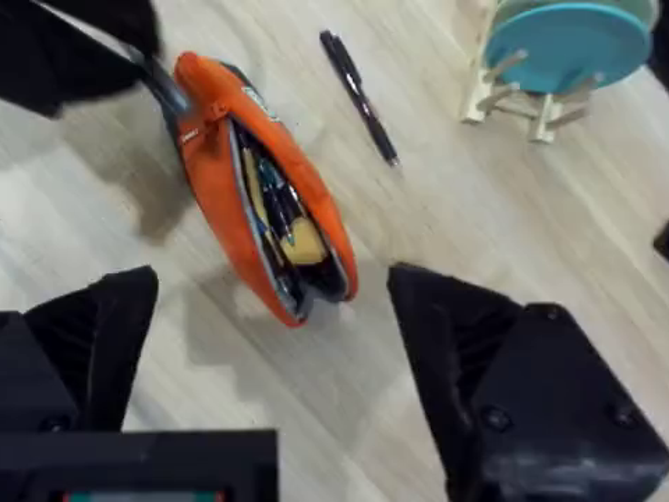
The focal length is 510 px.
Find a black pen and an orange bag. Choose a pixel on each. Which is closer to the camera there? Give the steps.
Black pen: at (336, 50), depth ≈ 45.0 cm
Orange bag: at (230, 113), depth ≈ 35.3 cm
Compare the depths: 35.3 < 45.0
Answer: orange bag
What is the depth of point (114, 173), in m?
0.445
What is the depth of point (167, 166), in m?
0.448
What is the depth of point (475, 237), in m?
0.468
